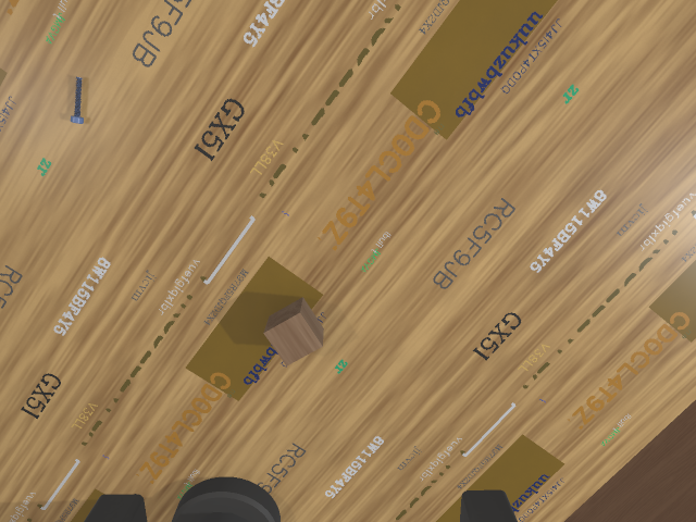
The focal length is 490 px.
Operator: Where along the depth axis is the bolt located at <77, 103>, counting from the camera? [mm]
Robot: 317 mm
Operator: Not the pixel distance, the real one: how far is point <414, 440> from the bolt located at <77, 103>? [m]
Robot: 0.352 m
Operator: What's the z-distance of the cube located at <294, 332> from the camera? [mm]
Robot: 340 mm
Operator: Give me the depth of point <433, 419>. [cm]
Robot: 39.8 cm
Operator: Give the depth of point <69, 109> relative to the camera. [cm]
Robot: 32.3 cm
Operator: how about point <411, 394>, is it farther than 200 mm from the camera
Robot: yes
